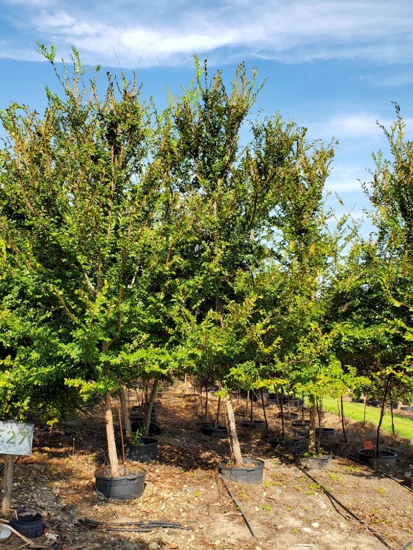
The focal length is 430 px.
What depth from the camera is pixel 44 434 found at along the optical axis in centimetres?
1309

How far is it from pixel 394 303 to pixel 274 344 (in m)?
2.67

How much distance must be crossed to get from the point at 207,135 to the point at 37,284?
18.6 ft

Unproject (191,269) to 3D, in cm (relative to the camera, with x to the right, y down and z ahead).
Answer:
(-35, -13, 975)

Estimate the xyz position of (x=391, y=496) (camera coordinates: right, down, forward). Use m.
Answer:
(4.31, 5.17, 9.92)

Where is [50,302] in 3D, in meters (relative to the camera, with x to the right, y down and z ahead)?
(-3.03, 0.54, 8.29)

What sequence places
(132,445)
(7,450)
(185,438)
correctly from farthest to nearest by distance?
(185,438)
(132,445)
(7,450)

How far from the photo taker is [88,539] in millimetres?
6934

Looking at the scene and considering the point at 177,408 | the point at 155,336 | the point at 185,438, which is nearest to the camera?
the point at 155,336

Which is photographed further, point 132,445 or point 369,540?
point 132,445

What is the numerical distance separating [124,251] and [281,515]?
609cm

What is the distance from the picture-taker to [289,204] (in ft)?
38.9

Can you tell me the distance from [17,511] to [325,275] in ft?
27.4

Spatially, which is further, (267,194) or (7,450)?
(267,194)

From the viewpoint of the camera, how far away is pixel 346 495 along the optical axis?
9.84 metres

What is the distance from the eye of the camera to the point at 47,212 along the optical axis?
8516 millimetres

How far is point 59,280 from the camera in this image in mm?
7387

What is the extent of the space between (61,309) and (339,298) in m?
6.75

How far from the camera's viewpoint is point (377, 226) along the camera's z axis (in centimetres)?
1115

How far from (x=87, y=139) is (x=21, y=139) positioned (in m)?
1.31

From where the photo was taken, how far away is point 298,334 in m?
9.66

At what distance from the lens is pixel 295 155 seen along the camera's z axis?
11.9m

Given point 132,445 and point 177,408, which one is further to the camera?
point 177,408
